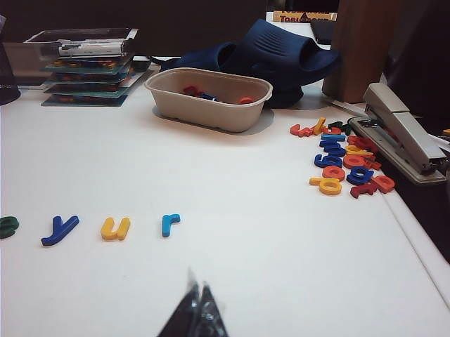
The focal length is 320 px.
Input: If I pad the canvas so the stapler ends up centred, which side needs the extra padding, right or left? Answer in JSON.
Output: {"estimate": "right"}
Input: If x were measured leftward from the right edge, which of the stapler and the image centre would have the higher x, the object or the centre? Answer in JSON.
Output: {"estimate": "the centre"}
